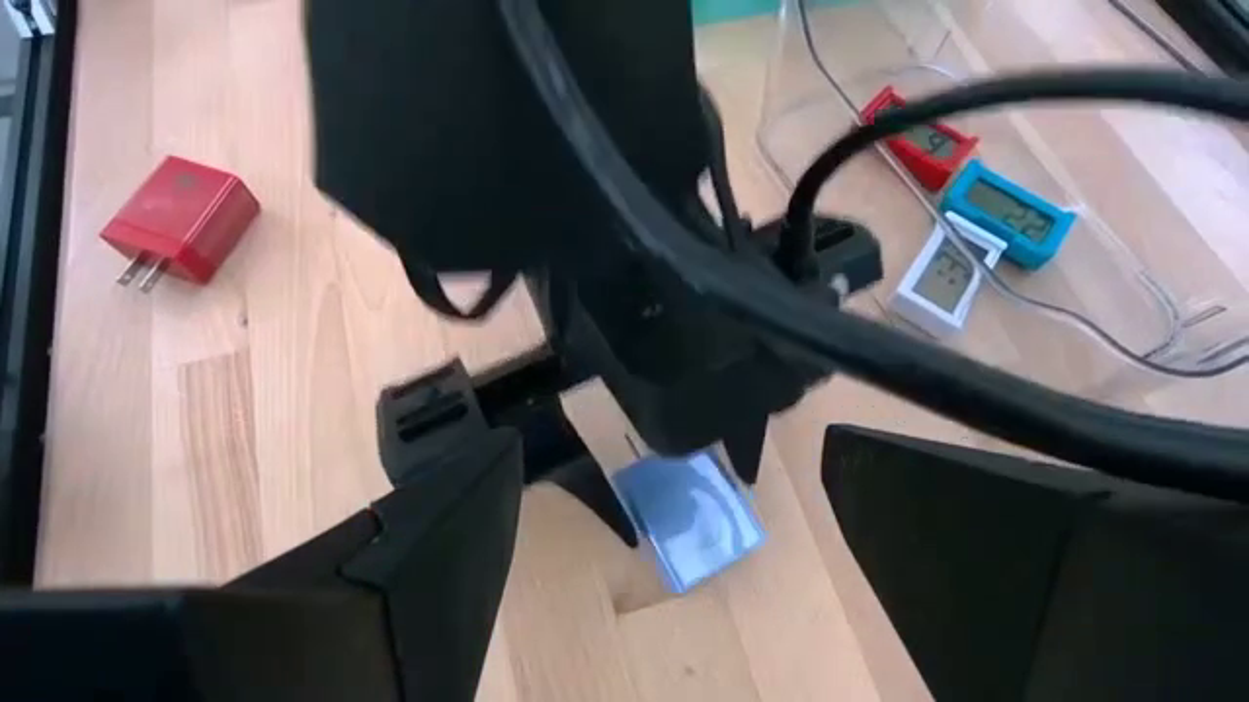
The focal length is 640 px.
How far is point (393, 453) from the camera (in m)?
0.185
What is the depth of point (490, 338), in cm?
32.4
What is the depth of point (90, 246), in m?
0.343
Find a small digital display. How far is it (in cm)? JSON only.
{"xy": [986, 195], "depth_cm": 34.9}
